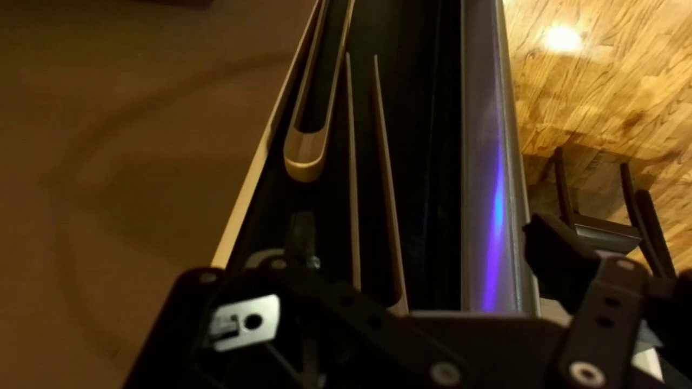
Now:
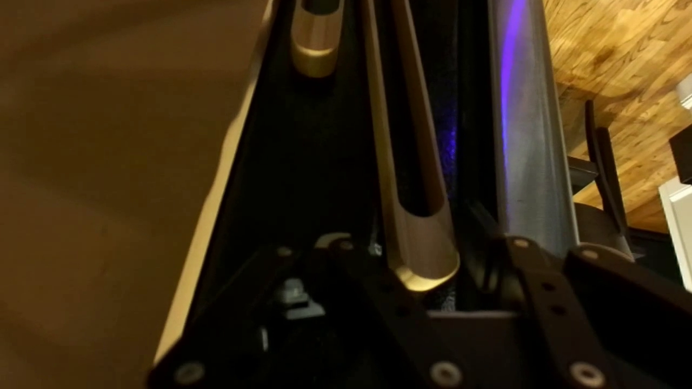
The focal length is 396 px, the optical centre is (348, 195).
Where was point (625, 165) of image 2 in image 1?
[674, 228]
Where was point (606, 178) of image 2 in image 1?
[651, 243]
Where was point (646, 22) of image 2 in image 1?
[672, 87]
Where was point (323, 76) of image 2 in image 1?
[310, 181]
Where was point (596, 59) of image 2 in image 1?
[625, 123]
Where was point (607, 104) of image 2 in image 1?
[644, 166]
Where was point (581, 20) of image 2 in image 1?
[604, 88]
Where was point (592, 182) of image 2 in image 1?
[637, 248]
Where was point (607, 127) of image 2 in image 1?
[648, 190]
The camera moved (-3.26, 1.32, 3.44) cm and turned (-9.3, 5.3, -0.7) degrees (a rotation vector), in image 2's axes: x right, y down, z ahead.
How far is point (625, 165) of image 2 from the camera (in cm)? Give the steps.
Same point in image 1: (674, 228)
Lens distortion: small
Without the rotation = (674, 228) rotated by (9.3, -5.3, 0.7) degrees = (616, 167)
Parallax in x = 616 - 625 = -9 px, too small to triangulate
Estimated depth ~ 255.7 cm
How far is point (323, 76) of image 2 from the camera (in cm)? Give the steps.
Same point in image 1: (310, 181)
Lens distortion: small
Without the rotation = (310, 181) rotated by (9.3, -5.3, 0.7) degrees = (272, 114)
Parallax in x = 272 - 323 = -51 px
Pixels from centre = 272 - 348 = -76 px
Depth = (focal length * move right - pixels from centre * move ahead) / parallax = (396 * (-3.26) - (-76) * 3.44) / (-51) = (-1290.96 - (-261.44)) / (-51) = -1029.52 / (-51) = 20.2 cm
